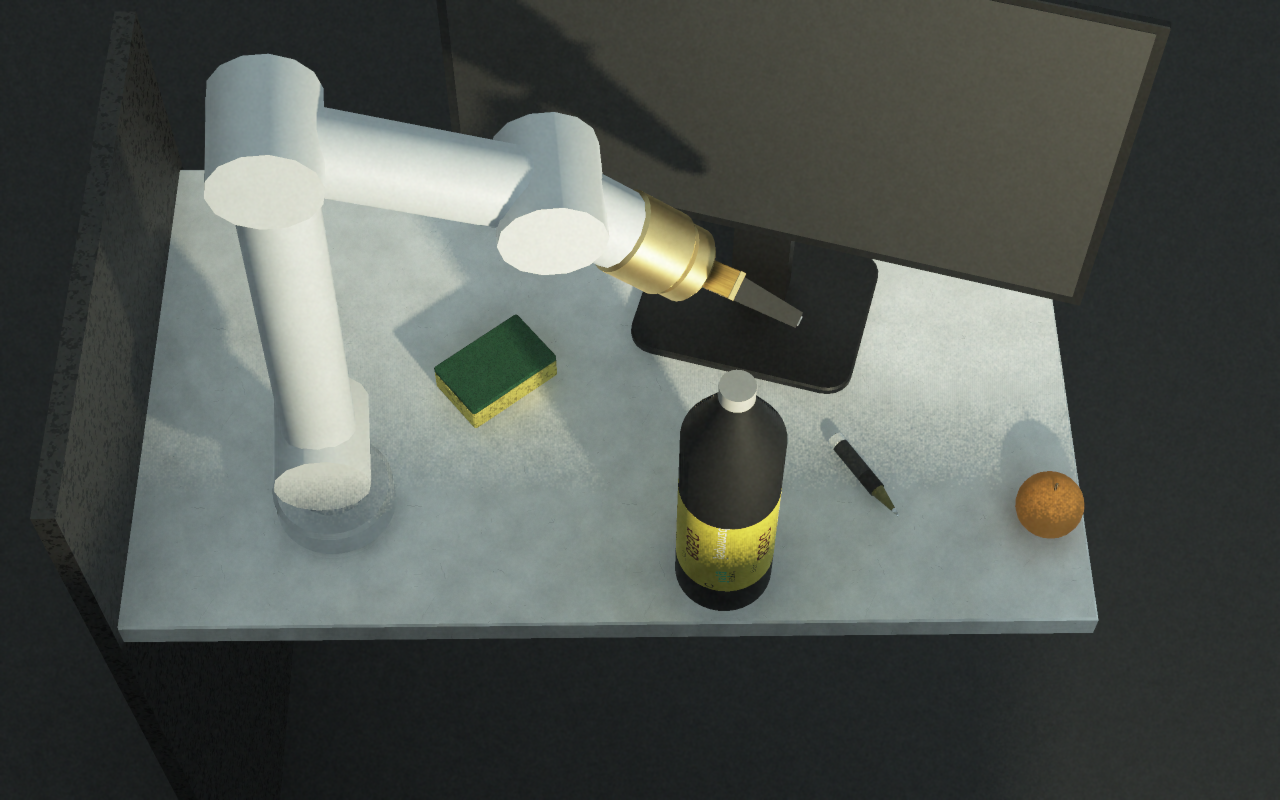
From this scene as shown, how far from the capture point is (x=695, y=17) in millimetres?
1680

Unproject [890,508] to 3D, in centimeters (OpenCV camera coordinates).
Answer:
(23.1, 10.0, 187.8)

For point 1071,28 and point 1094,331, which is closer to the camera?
point 1071,28

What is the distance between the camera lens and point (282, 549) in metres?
1.864

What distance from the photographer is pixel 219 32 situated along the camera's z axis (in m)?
3.373

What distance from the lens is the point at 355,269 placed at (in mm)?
2031

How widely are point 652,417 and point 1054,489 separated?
1.256 ft

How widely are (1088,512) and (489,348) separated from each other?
1253mm

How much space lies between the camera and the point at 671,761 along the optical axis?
269.8 cm

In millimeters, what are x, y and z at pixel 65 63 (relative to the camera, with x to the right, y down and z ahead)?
(-943, -552, 3337)

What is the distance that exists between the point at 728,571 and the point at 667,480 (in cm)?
16.4

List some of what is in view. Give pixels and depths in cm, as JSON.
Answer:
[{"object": "sponge", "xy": [495, 371], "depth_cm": 192.9}, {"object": "bottle", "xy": [729, 495], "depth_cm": 165.1}]

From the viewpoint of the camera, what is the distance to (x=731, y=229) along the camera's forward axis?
2.045 meters

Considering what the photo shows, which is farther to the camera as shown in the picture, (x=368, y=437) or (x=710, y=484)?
(x=368, y=437)

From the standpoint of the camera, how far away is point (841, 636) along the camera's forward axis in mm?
2795

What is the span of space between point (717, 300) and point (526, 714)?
928 mm

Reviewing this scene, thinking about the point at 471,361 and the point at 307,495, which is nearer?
the point at 307,495

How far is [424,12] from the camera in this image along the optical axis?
11.147 ft
